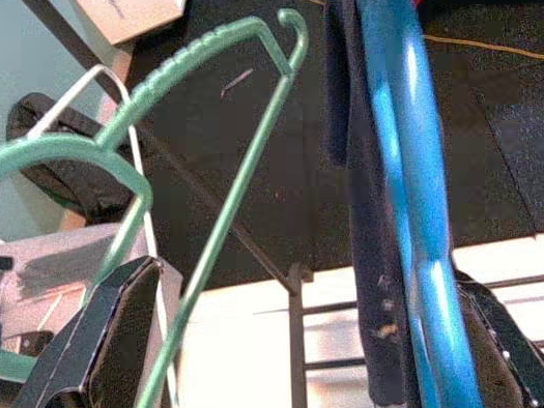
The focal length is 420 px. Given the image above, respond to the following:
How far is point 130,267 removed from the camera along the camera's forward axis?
98 millimetres

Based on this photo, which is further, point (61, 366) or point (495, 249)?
point (495, 249)

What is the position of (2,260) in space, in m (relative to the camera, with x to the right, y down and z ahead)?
(-0.556, 0.117, 0.839)

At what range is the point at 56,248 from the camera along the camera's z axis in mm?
849

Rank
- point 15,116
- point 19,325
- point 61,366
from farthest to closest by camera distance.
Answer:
1. point 15,116
2. point 19,325
3. point 61,366

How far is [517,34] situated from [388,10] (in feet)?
3.919

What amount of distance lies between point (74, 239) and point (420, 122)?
886 millimetres

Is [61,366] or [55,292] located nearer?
[61,366]

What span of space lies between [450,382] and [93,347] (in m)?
0.062

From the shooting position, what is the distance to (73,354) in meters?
0.071

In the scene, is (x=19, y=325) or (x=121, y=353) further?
(x=19, y=325)

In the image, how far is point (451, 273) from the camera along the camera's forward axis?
76 millimetres

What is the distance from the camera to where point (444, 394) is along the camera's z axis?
0.236 ft

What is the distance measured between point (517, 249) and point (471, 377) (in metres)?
0.872

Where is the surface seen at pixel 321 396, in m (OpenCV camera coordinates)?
(0.099, 0.382, 0.822)

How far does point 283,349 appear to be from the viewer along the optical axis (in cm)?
88.3

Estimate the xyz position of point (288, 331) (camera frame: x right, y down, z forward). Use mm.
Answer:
(35, 276, 896)

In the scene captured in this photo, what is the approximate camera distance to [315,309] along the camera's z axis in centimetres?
89.7

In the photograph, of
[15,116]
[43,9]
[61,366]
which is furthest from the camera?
[15,116]

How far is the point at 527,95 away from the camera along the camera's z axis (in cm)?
97.1

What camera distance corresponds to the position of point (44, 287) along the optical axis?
0.800 metres

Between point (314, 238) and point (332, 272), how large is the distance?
0.310 feet

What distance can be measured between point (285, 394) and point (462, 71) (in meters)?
0.873
